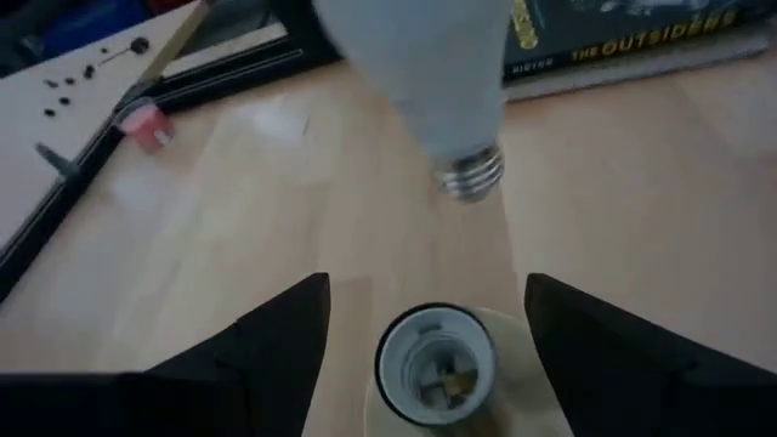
required end effector move to reach the socket at column 434, row 364 - right: 0.5 cm, down: 3.7 cm, forward: 1.4 cm
